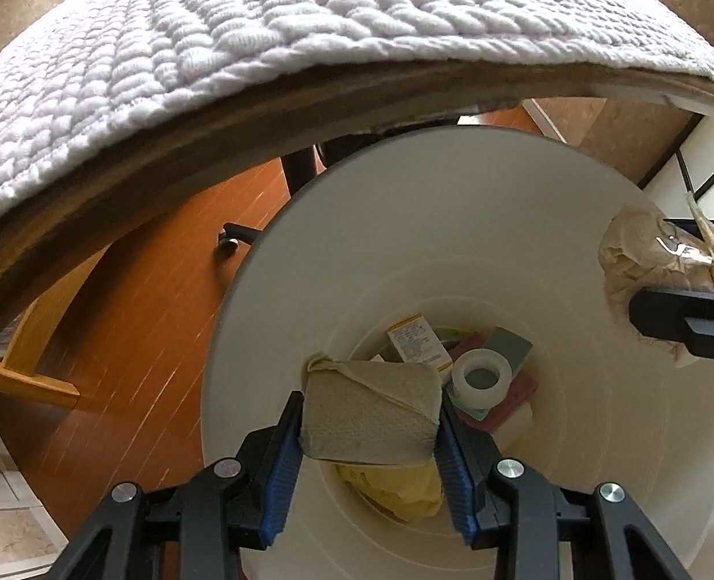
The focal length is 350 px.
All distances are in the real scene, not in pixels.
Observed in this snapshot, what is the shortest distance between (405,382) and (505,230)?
0.397 feet

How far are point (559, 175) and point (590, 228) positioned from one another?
0.117 feet

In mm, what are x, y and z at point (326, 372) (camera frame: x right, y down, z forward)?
(-9, 23, 99)

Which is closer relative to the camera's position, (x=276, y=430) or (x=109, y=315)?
(x=276, y=430)

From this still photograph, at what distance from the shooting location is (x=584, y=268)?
0.580ft

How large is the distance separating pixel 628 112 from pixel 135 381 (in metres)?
1.722

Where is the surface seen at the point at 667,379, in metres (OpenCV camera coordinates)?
(0.183, 0.048, 0.144)

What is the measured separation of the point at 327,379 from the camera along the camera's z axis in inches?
3.85

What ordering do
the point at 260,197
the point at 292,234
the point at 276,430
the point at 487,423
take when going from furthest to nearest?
1. the point at 260,197
2. the point at 487,423
3. the point at 292,234
4. the point at 276,430

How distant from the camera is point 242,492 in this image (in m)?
0.068

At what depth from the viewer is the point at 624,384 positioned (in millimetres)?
180

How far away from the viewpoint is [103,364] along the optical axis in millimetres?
847

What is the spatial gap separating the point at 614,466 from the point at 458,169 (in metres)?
0.212

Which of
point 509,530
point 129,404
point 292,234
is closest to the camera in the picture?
point 509,530

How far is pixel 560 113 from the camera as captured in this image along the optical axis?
1116 millimetres

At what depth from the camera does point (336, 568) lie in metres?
0.144

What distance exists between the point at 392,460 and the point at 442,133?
126 millimetres

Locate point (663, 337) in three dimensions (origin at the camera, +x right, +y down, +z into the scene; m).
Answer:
(0.079, 0.010, 0.065)

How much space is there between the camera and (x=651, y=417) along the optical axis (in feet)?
0.497

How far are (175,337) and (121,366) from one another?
209 mm

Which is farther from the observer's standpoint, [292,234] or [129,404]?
[129,404]

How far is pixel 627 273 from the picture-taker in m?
0.077

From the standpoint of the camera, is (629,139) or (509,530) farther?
(629,139)
